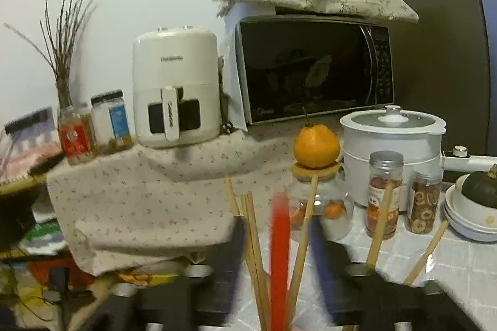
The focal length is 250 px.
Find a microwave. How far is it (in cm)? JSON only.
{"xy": [301, 64], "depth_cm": 56.3}
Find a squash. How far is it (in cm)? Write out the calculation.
Location: (317, 149)
Edge pixels: (293, 146), (339, 146)
Size in the image = 339 - 293 = 46 px
True size ≈ 7.6 cm
Distance from the camera = focal length × true size / size in the image = 250 × 7.6 / 46 = 41.3 cm
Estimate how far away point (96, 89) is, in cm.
66.4
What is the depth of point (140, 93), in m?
0.529
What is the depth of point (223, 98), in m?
0.655
